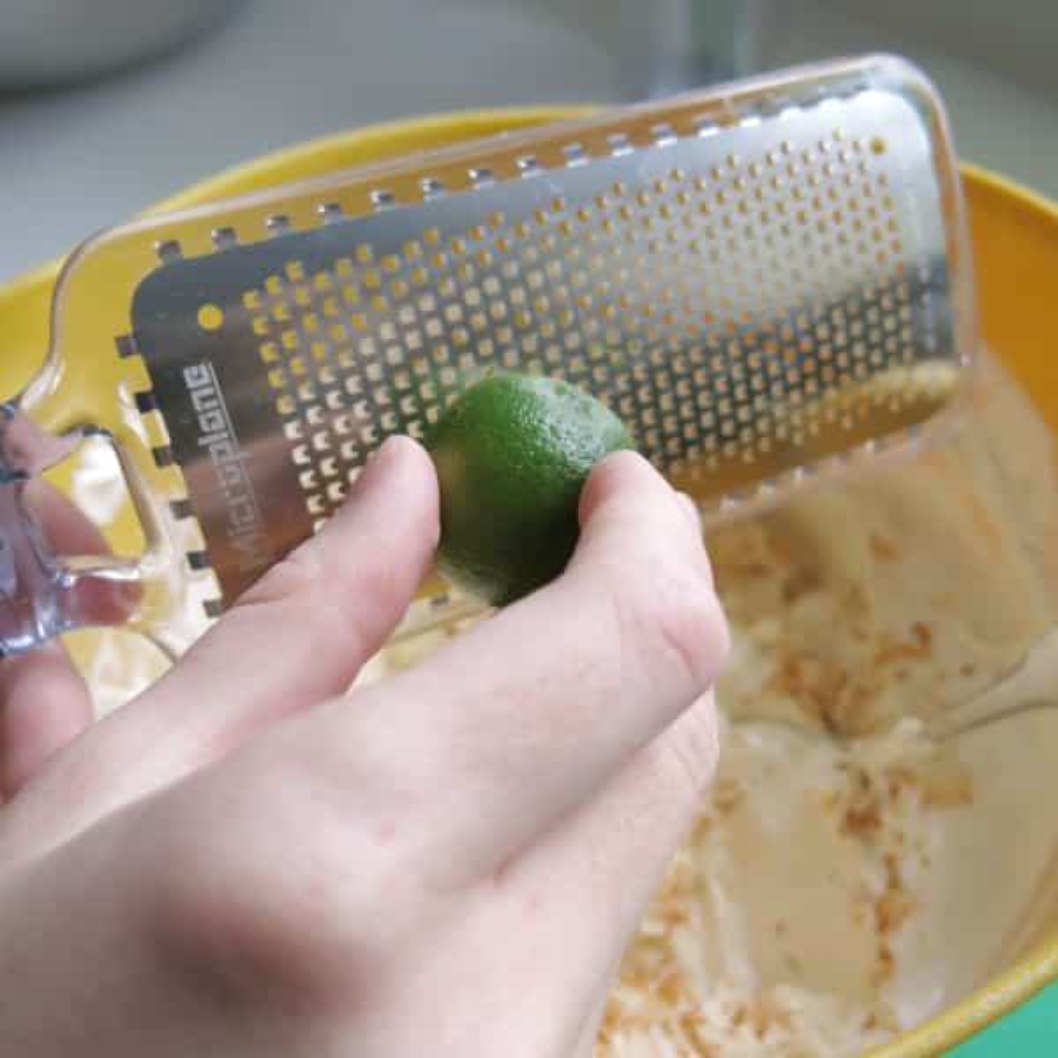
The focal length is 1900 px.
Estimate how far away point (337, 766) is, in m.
0.269
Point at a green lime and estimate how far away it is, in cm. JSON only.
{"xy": [515, 480], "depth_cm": 34.7}
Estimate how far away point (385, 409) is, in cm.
42.8
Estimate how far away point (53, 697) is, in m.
0.420
